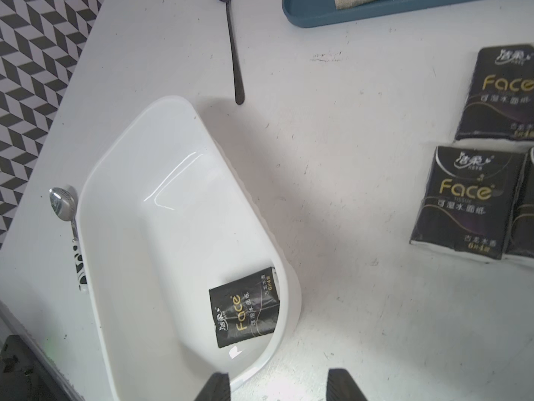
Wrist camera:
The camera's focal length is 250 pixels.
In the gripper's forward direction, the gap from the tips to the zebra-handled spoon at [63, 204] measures 10.8 inches.
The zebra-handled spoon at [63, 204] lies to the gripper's left.
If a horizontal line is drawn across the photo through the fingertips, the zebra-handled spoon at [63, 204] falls above it.
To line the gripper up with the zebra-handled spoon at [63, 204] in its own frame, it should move 11.1 inches to the left and 1.4 inches down.
